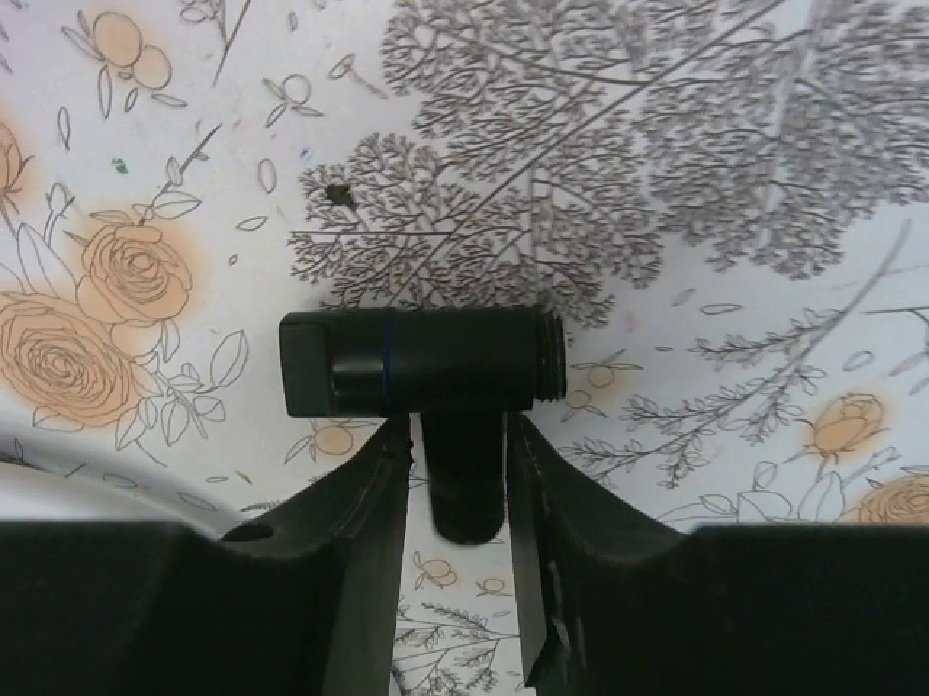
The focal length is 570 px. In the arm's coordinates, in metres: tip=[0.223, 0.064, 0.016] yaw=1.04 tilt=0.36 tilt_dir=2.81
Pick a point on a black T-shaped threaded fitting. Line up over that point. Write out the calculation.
Black T-shaped threaded fitting: pixel (421, 361)
Spot straight below the gripper: (459, 427)
Gap right in the picture: about -0.007 m
Gap up in the picture: about 0.027 m
Picture right, in the arm's axes = (cos(yaw), sin(yaw)) = (cos(1.04), sin(1.04)) = (0.506, 0.862)
Picture up, in the arm's axes = (-sin(yaw), cos(yaw)) = (-0.862, 0.506)
Move = gap right * picture right + gap up * picture up = -0.007 * (0.506, 0.862) + 0.027 * (-0.862, 0.506) = (-0.027, 0.008) m
Target = tip + move = (0.223, 0.064) + (-0.027, 0.008) = (0.196, 0.072) m
Length of the move = sqrt((-0.027)^2 + 0.008^2) = 0.028 m
Already lined up (within 0.02 m)? 0.028 >= 0.02, so no
